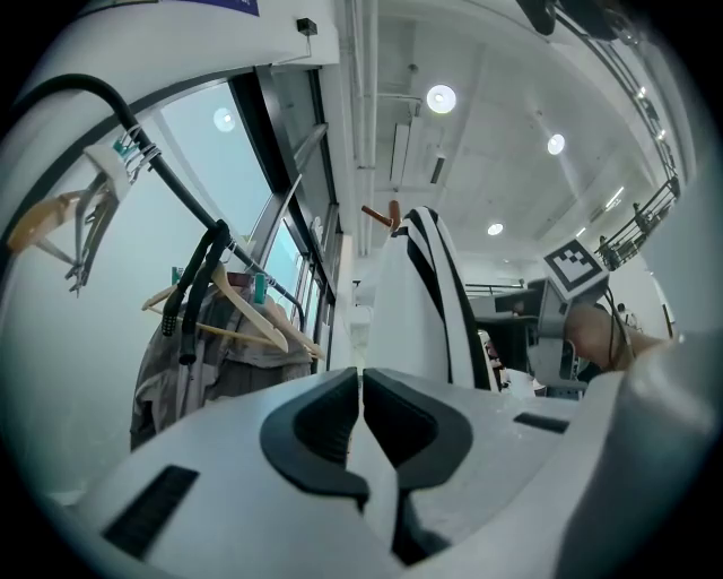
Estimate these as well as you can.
**Question:** Which is nearer to the camera, would you say: the spot at x=210, y=310 or the spot at x=316, y=141?
**Answer:** Comparing the spot at x=210, y=310 with the spot at x=316, y=141, the nearer to the camera is the spot at x=210, y=310.

**Question:** Depth of the spot at x=232, y=389 from the viewer, in m?
**Answer:** In camera coordinates, the spot at x=232, y=389 has a depth of 0.3 m.

**Question:** Which is farther away in this picture, the spot at x=304, y=224 or the spot at x=281, y=392?
**Answer:** Between the spot at x=281, y=392 and the spot at x=304, y=224, the one that lies farther from the camera is the spot at x=304, y=224.

**Question:** which one is more distant the spot at x=316, y=321 or the spot at x=440, y=181
**Answer:** Comparing the spot at x=440, y=181 and the spot at x=316, y=321, the more distant object is the spot at x=440, y=181.

